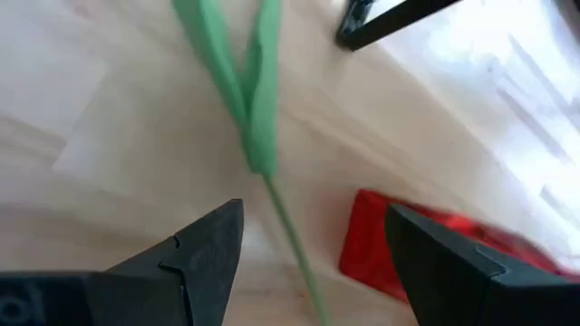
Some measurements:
Q1. which of point <517, 155> and point <18, 18> does the camera see from farther away
A1. Point <517, 155>.

Q2. Are the camera and point <43, 250> separated by more than 5 centimetres? Reply YES or NO.
A2. YES.

Q3. What's the as-the-crow-flies distance from point <517, 155> to point <58, 80>?
A3. About 33.6 centimetres.

